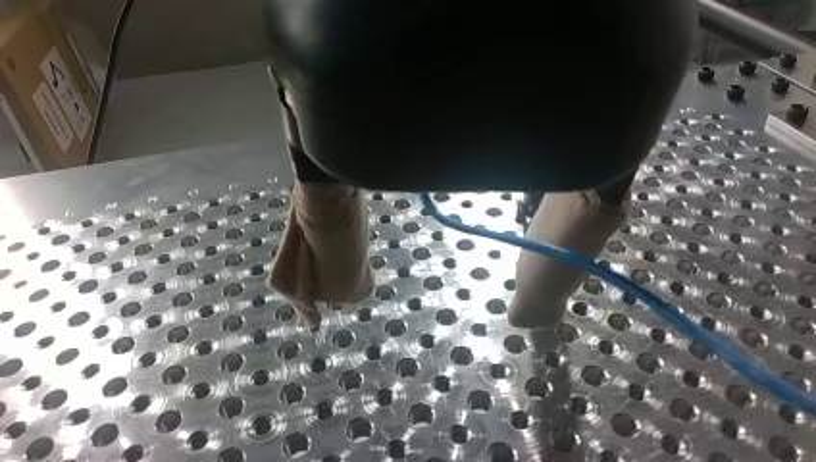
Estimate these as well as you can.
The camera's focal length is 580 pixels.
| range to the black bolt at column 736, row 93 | 35 cm. |
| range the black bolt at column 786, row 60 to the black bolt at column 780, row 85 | 4 cm. |
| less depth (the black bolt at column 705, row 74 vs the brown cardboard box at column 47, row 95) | The black bolt. |
